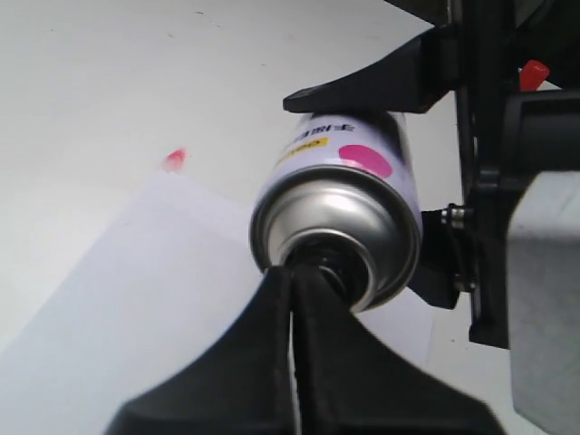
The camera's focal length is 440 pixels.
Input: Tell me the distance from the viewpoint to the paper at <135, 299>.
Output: 261 millimeters
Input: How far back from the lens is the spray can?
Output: 132 millimeters
